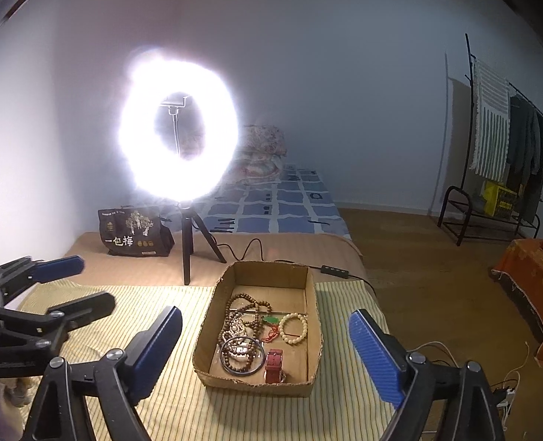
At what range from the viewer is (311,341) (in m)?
0.331

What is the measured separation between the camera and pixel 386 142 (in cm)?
158.3

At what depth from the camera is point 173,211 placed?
91.3 cm

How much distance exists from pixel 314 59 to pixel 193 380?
1.861m

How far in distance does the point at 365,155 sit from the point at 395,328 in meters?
1.327

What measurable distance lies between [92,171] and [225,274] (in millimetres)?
784

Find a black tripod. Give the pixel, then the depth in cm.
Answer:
[187, 242], 50.3 cm

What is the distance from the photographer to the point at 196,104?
35.9cm

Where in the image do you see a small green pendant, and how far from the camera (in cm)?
(271, 319), 38.9 cm

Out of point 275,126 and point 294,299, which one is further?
point 275,126

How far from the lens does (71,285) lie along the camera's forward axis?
43.7 cm

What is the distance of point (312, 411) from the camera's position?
0.236 metres

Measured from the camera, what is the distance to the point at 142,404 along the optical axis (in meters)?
0.219

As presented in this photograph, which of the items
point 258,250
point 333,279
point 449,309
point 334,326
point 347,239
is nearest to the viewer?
point 334,326

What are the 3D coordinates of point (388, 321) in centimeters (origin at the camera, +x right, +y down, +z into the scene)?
(48.4, 39.7, 78.2)

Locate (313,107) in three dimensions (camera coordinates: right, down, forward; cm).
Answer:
(31.3, -84.2, 152.7)

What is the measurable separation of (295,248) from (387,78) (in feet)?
5.344

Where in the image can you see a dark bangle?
(244, 358)

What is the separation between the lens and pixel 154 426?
19.0 centimetres

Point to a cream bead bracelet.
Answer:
(293, 328)

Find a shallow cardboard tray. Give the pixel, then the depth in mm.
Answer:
(310, 284), 428 mm

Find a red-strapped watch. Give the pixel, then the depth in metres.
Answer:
(273, 365), 0.253 metres

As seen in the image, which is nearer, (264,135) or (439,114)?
(264,135)
